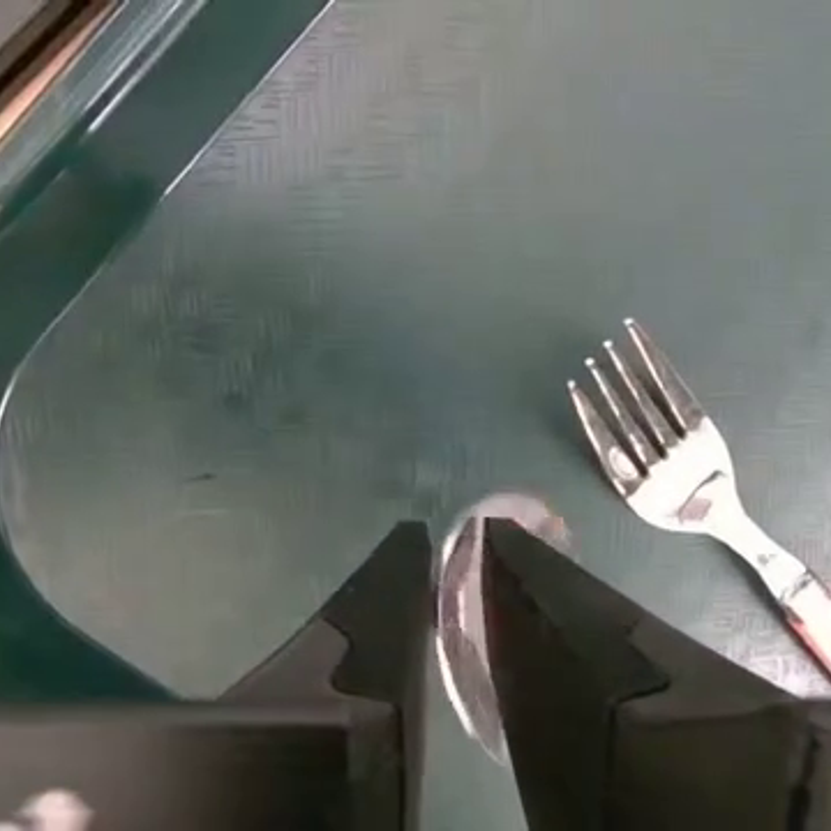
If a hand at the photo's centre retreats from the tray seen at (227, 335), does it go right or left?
right
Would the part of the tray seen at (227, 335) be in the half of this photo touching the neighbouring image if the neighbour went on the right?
no
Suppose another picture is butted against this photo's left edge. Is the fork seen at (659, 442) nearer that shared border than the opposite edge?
no
